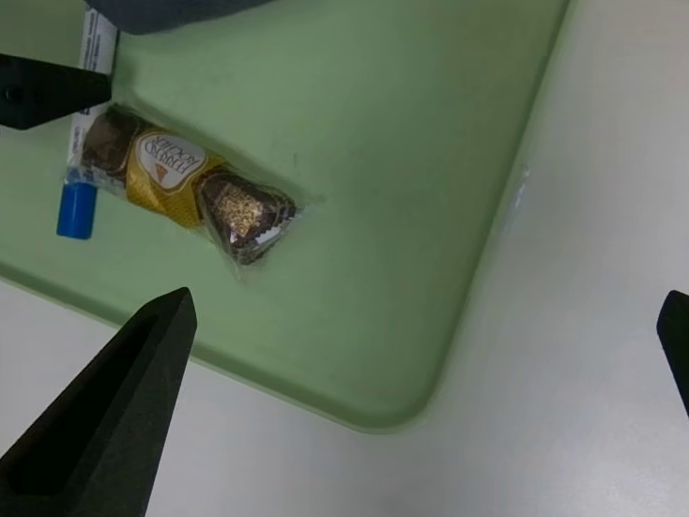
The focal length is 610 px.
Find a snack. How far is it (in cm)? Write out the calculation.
Location: (144, 163)
Endpoints: (168, 217), (205, 149)
Size in the image = √((205 - 168)² + (217 - 149)²) = 77 px
Actual size ≈ 3.8 cm
Distance = focal length × actual size / size in the image = 610 × 3.8 / 77 = 30.1 cm
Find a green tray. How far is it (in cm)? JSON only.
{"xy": [364, 91], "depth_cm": 29.6}
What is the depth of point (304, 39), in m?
0.304
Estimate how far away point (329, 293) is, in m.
0.306
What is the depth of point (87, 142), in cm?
30.9
